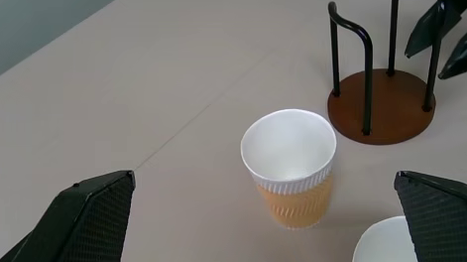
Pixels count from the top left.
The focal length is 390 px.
Prompt: Determine the physical width of the cup at pixel (x=289, y=147). [cm] Reply in plain English.
Response: Measured across, the cup at pixel (x=289, y=147) comes to 6.4 cm.

Prompt: What's the depth of the cup at pixel (x=289, y=147) in this frame (cm)? Reply in plain English.
Response: The camera's distance to the cup at pixel (x=289, y=147) comes out to 32.9 cm.

Prompt: The length of the cup at pixel (x=289, y=147) is what (cm)? Reply in plain English.
Response: The span of the cup at pixel (x=289, y=147) along its longest direction is 9.8 cm.

